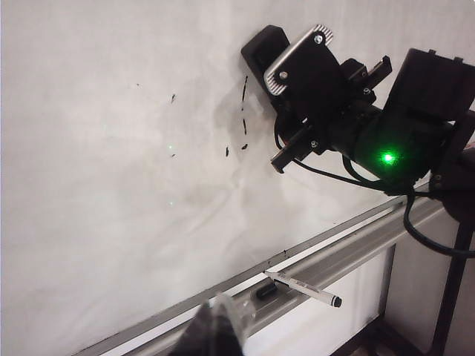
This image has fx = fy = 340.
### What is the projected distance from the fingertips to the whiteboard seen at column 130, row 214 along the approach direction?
9.7 inches

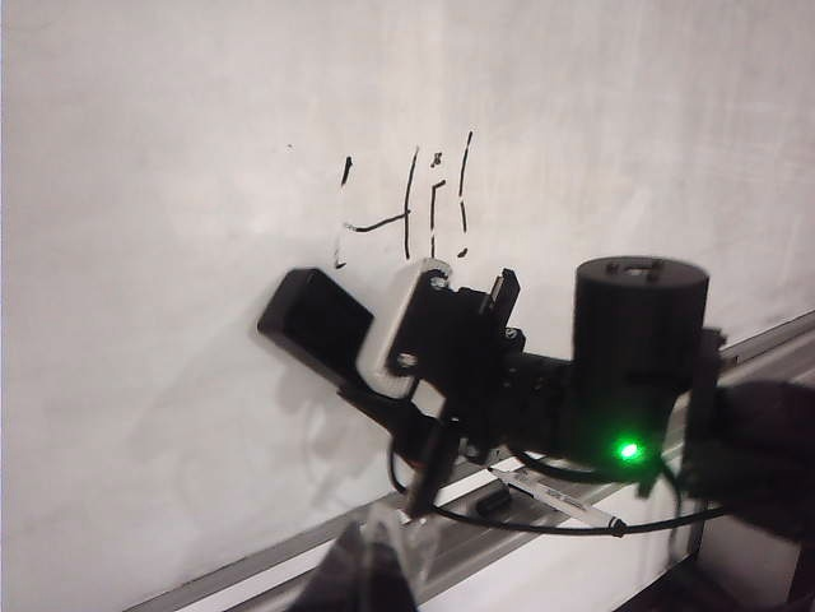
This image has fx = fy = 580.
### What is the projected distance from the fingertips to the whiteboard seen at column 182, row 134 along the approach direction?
10.0 inches

